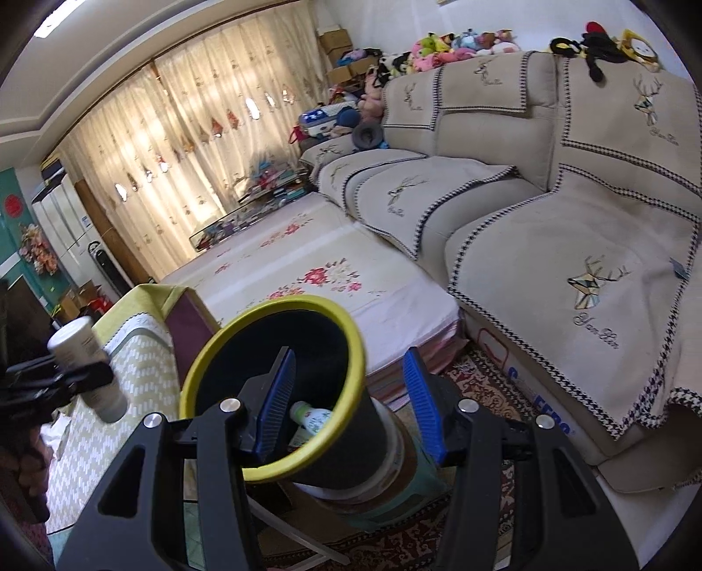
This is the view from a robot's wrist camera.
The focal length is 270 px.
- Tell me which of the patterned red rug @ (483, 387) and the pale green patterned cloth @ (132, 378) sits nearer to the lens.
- The pale green patterned cloth
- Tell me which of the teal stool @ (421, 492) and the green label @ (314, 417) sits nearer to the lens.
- The green label
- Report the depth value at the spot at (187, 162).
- 2161 mm
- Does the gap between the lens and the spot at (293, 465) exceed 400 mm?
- No
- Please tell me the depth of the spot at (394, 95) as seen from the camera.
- 1488 mm
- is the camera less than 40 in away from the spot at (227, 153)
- No
